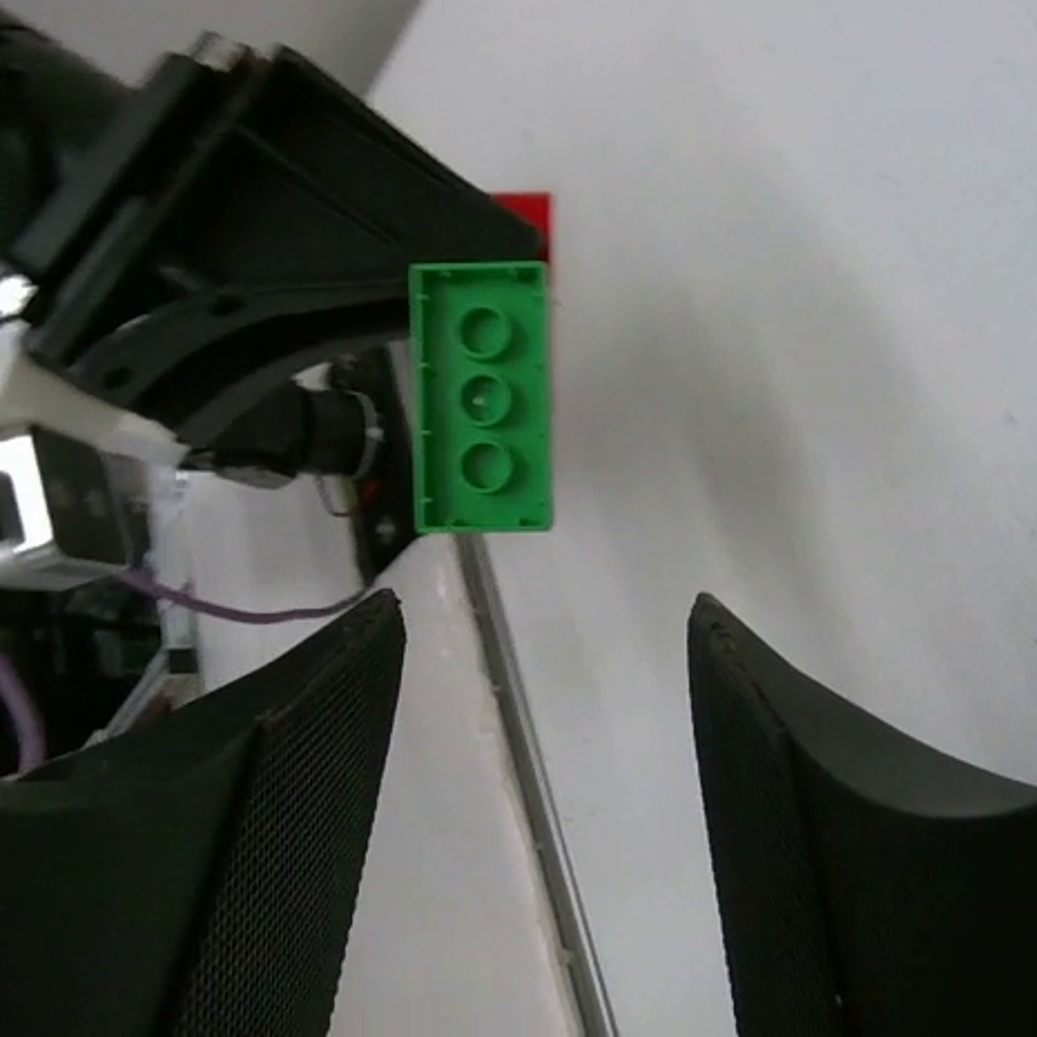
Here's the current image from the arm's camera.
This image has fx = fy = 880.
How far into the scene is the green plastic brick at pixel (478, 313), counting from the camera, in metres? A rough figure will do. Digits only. 0.21
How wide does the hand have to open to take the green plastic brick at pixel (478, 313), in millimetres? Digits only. 31
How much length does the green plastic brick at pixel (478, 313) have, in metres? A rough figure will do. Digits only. 0.06
